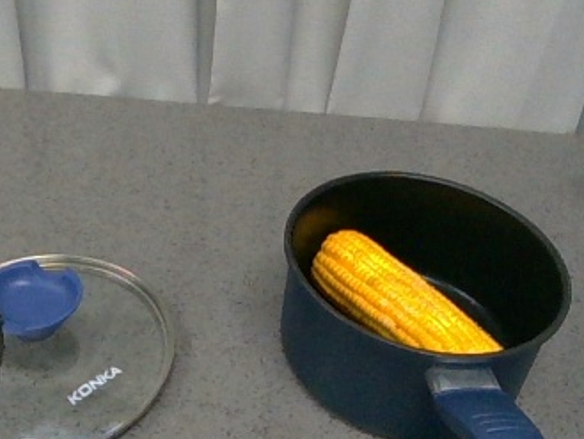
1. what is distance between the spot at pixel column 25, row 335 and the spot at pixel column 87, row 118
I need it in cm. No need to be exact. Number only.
34
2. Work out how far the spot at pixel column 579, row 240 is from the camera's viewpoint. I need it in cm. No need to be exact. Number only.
62
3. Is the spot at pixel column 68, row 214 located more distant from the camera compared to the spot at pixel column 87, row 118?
no
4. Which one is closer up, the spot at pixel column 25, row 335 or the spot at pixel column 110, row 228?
spot at pixel column 25, row 335
